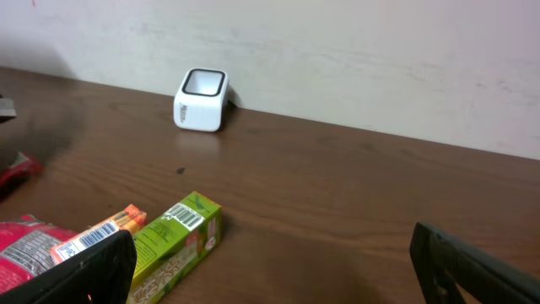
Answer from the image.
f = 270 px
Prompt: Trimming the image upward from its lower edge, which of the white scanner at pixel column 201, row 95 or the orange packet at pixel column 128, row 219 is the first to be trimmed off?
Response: The orange packet.

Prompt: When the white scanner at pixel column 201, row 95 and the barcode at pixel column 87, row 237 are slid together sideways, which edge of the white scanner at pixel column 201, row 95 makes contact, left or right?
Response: Left.

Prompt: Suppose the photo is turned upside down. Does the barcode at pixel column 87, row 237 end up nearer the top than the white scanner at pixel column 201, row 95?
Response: Yes.

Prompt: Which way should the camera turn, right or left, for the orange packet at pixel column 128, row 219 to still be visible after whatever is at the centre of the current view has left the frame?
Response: Left.

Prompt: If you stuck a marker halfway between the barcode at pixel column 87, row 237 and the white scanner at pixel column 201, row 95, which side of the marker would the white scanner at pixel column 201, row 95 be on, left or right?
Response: Right.

